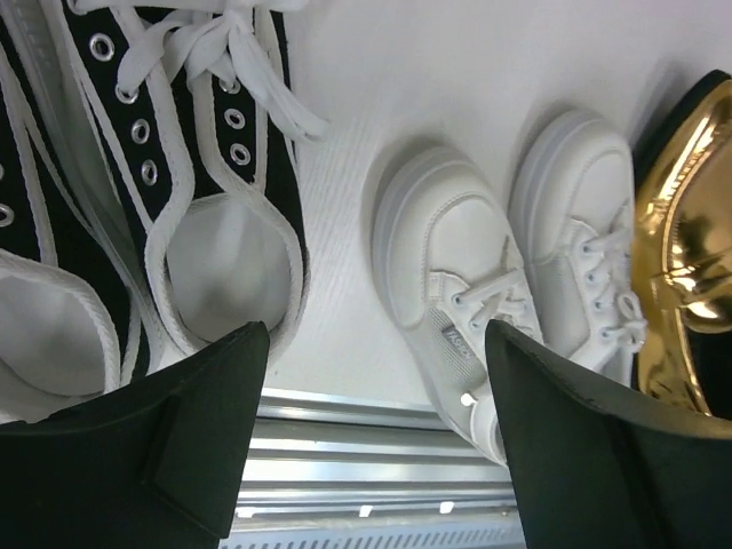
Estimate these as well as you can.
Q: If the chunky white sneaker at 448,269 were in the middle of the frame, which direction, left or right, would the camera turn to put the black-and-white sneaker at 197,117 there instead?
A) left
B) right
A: A)
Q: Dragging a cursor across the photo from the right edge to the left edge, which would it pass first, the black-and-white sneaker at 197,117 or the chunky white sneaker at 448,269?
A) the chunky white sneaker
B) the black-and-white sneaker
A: A)
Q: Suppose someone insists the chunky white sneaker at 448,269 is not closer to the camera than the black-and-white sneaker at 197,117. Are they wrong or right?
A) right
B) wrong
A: A)
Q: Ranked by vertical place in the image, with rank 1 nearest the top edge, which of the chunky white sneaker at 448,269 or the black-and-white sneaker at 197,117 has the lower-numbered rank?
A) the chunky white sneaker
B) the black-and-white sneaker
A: B)
